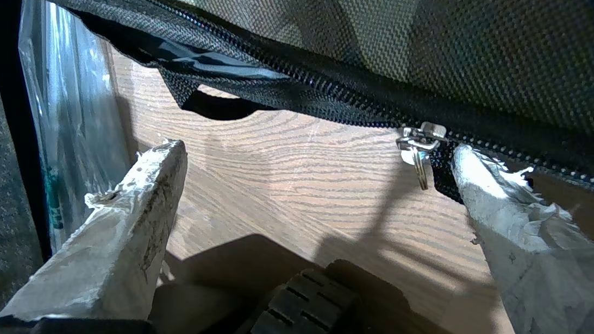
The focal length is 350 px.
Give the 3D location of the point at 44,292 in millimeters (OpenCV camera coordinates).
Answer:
(-48, 24, 64)

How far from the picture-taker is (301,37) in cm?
10.0

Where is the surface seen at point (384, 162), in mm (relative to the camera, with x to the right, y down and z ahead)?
(73, -4, 294)

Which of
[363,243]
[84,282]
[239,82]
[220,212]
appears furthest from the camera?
[220,212]

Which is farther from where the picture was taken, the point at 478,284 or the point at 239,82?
the point at 478,284

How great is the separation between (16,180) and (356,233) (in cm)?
50.0

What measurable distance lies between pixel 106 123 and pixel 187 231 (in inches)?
7.50

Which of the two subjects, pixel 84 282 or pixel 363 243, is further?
pixel 363 243

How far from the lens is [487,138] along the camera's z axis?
8.2 cm

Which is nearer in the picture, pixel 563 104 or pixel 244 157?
pixel 563 104

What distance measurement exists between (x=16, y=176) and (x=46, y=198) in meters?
0.05

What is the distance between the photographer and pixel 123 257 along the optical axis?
7.4cm

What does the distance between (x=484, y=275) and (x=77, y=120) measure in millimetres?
517

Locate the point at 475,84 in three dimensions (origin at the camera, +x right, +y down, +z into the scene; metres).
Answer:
(0.041, -0.019, 0.081)

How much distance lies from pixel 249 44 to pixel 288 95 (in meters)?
0.02

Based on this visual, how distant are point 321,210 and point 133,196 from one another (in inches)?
10.53

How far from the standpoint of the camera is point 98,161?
0.50 metres

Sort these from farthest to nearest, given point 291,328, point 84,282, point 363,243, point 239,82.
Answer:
point 363,243
point 291,328
point 239,82
point 84,282

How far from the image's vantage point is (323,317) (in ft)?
0.90

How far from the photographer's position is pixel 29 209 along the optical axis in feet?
1.73

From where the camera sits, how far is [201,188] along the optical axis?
444 mm

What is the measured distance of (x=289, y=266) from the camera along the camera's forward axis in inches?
15.60

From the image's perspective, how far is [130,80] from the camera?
46.0 cm
